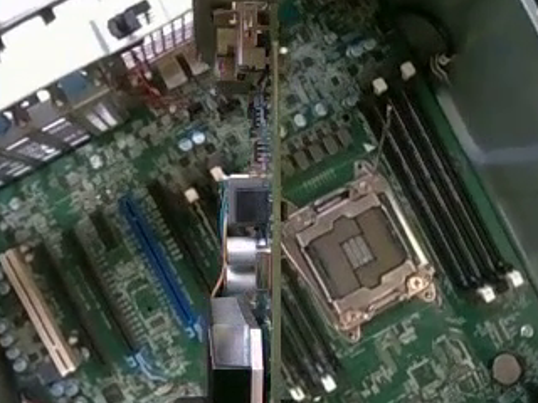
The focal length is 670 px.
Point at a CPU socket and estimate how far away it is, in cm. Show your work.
Pixel: (352, 245)
Edges: (324, 198), (384, 308)
Apparent size = √((384 - 324)² + (308 - 198)²) = 125 px
Real size ≈ 8.0 cm
Depth = focal length × real size / apparent size = 670 × 8.0 / 125 = 42.9 cm
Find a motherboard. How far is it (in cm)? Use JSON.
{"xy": [419, 338], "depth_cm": 42.7}
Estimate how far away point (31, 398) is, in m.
0.408
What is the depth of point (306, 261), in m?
0.422
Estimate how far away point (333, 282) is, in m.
0.424
